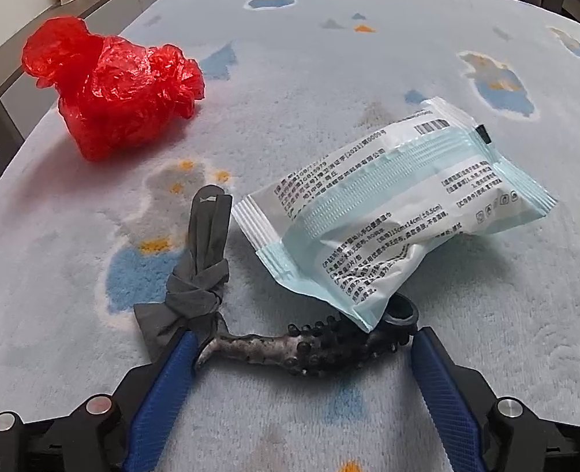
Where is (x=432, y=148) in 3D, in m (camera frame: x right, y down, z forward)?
(0.049, -0.031, 0.114)

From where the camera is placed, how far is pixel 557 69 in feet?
0.76

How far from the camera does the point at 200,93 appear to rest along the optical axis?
0.609 feet

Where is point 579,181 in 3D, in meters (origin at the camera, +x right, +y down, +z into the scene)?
(0.168, -0.035, 0.155)

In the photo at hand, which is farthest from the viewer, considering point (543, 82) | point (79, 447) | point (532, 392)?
point (543, 82)

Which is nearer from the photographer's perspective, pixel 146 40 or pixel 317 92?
pixel 317 92

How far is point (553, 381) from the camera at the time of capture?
100 millimetres

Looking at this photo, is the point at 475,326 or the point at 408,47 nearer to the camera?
the point at 475,326

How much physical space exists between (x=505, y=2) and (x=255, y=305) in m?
0.49

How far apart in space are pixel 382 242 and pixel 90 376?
117 mm

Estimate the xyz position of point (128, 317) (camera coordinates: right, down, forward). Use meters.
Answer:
(-0.064, 0.031, 0.127)

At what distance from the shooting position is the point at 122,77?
147 mm

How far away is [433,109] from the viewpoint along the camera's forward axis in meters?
0.13

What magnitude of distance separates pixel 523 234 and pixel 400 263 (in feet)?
0.27

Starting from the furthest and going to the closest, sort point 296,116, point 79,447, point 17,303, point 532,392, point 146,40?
point 146,40 → point 296,116 → point 17,303 → point 532,392 → point 79,447

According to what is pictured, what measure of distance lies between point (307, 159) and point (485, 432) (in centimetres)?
13.8

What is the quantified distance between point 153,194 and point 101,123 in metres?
0.05

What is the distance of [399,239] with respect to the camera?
0.10 meters

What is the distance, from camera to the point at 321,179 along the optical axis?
121 mm

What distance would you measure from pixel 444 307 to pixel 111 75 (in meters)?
0.18

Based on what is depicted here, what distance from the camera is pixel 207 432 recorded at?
103 millimetres

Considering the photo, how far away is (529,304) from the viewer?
11.9cm

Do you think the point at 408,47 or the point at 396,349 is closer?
the point at 396,349
